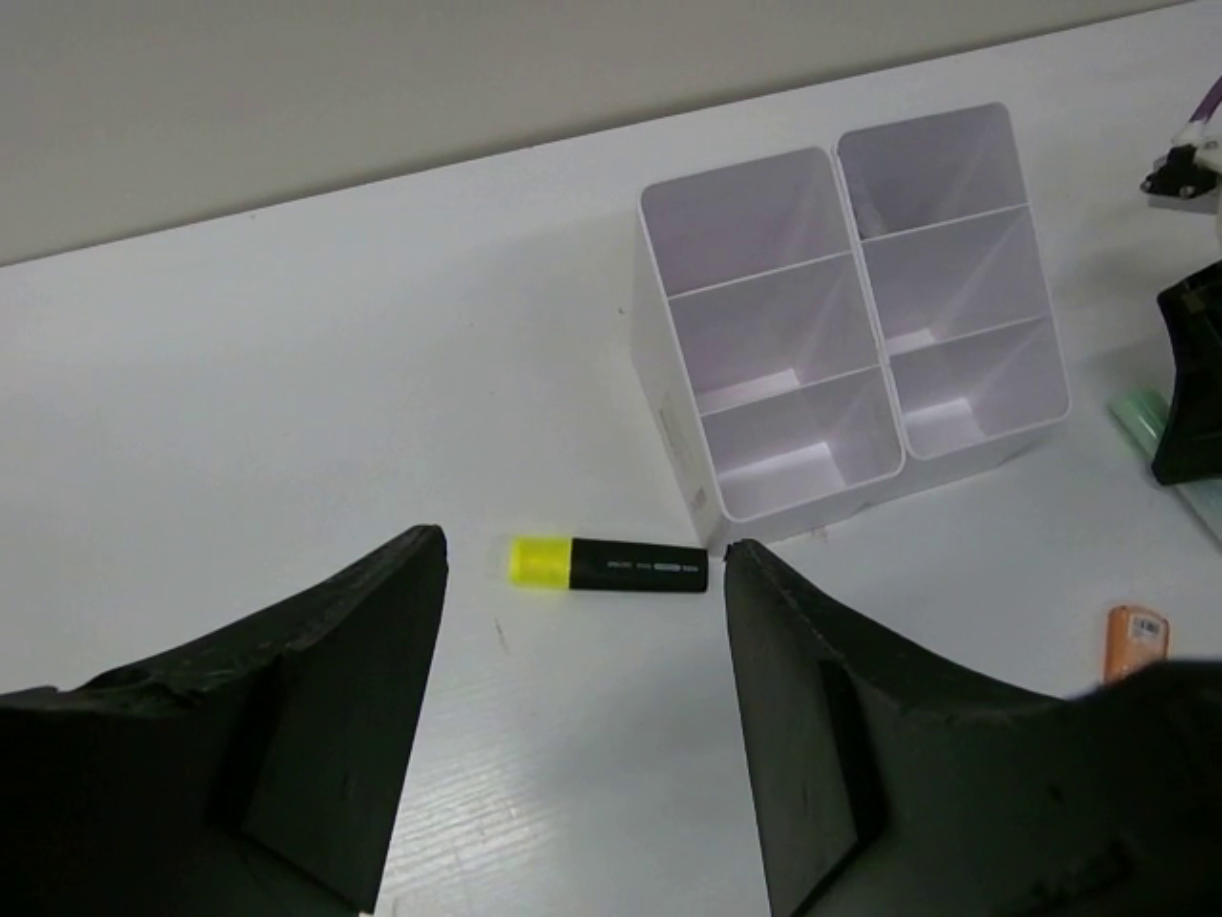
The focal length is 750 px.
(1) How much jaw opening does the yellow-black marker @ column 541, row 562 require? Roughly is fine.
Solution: I'd put it at 1 in.
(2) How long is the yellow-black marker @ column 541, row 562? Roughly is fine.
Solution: That's around 4 in.
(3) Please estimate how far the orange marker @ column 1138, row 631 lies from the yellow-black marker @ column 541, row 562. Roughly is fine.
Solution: That's roughly 12 in.
